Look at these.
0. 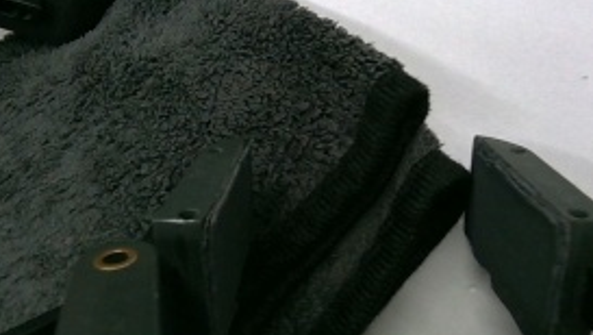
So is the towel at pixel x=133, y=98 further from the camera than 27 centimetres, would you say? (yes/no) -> no
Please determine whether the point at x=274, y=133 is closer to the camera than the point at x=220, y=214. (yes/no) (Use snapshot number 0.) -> no
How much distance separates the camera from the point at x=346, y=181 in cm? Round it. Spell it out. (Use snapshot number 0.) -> nine centimetres
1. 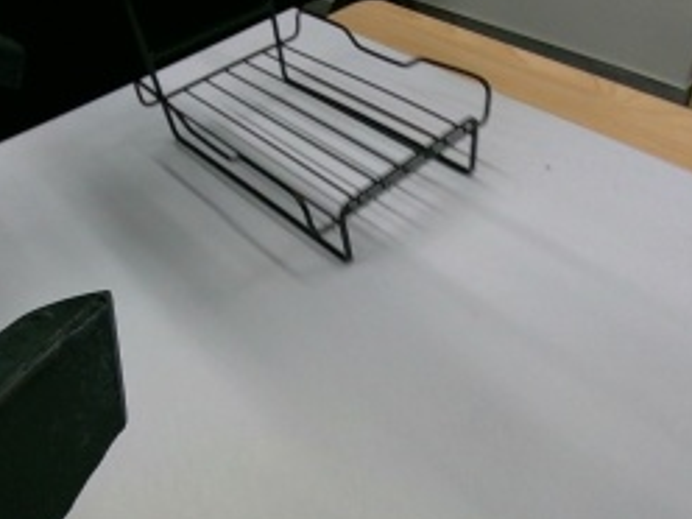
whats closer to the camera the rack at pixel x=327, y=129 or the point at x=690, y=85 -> the rack at pixel x=327, y=129
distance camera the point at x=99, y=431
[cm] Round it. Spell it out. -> eight centimetres
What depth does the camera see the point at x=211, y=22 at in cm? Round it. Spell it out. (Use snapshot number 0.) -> twelve centimetres
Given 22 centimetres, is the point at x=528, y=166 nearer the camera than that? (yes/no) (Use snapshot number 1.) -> no
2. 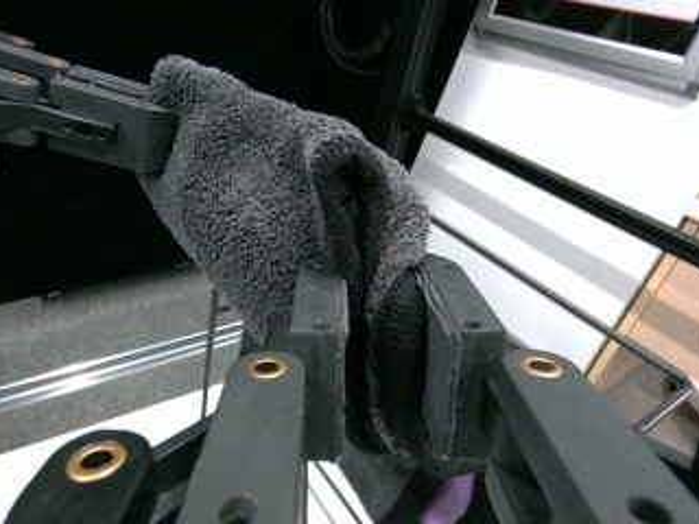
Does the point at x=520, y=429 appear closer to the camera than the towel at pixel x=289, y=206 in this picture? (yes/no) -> yes
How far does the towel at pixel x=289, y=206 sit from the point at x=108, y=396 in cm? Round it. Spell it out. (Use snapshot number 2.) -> one hundred thirty-four centimetres
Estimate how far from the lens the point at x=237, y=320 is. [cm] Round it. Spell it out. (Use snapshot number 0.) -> nine centimetres
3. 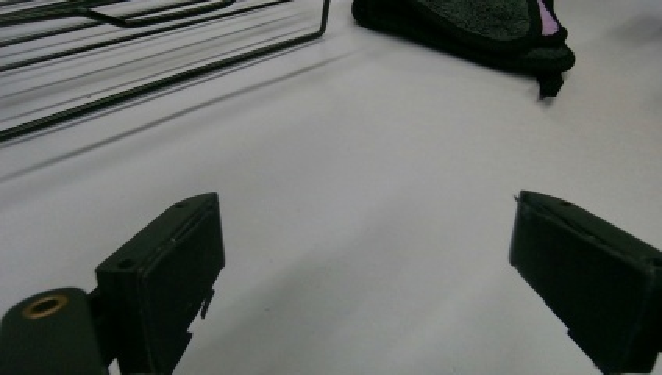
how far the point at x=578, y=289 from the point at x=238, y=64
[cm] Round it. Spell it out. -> twenty-one centimetres
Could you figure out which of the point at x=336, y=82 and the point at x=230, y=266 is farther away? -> the point at x=336, y=82
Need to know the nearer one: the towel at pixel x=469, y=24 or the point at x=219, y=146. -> the point at x=219, y=146
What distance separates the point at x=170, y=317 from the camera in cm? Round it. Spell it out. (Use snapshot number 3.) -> seven centimetres
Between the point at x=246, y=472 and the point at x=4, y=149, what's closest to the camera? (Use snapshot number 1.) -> the point at x=246, y=472
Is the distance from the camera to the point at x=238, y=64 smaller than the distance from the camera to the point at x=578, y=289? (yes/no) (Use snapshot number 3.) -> no
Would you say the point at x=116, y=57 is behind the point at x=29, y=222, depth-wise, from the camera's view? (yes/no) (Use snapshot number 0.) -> yes
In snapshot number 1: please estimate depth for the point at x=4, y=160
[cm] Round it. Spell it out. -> forty-six centimetres
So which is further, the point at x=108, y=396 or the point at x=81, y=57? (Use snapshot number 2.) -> the point at x=108, y=396
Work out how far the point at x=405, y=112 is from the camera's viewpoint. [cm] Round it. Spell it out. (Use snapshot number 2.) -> one hundred thirty centimetres
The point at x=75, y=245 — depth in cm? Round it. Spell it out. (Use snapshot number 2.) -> one hundred twenty-three centimetres
